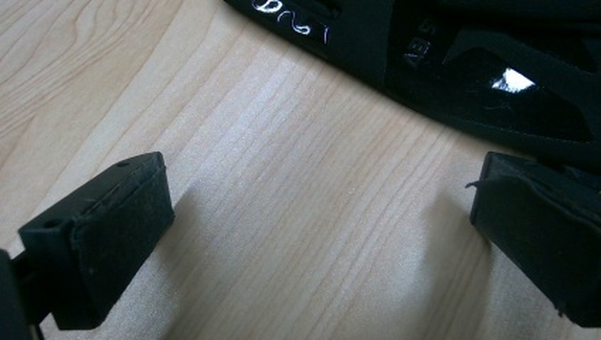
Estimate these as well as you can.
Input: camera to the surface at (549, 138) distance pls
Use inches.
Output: 3.7
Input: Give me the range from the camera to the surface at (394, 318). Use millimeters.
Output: 86
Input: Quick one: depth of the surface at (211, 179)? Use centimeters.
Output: 10.1
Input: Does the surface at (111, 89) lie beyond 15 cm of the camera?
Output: No.
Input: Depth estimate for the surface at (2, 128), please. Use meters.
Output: 0.107
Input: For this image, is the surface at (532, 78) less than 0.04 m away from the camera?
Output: No.
